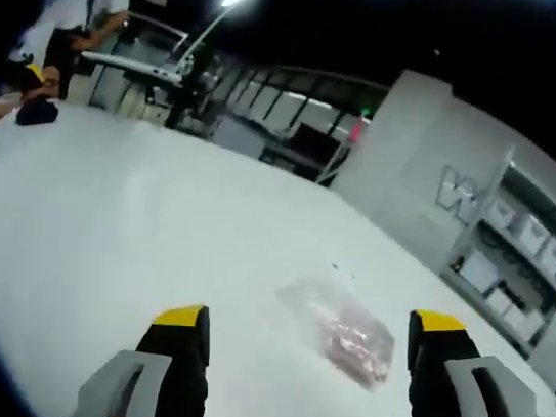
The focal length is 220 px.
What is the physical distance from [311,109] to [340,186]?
2262mm

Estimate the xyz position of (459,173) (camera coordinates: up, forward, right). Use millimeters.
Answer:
(413, 1802, 2035)

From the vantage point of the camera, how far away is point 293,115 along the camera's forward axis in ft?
14.409

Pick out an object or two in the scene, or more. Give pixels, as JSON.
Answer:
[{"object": "person", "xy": [76, 13]}, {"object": "white table", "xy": [117, 234]}, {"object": "clear resealable bag", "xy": [337, 328]}]

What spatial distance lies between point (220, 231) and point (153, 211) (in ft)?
0.275

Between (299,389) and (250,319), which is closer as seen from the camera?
(299,389)

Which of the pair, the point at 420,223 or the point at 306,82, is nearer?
the point at 420,223

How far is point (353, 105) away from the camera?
3.447 meters

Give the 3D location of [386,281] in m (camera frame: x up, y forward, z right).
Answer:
(-0.142, 0.365, 0.207)

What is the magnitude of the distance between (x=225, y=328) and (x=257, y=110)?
5670 mm

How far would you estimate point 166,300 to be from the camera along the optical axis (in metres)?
0.130

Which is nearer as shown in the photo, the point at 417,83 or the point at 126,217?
the point at 126,217

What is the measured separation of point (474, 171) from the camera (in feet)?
5.475

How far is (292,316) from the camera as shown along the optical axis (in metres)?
0.181

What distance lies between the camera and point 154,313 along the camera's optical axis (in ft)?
0.379

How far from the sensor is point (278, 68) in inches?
188.48

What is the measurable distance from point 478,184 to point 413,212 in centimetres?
90.2

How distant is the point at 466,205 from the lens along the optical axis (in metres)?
1.718
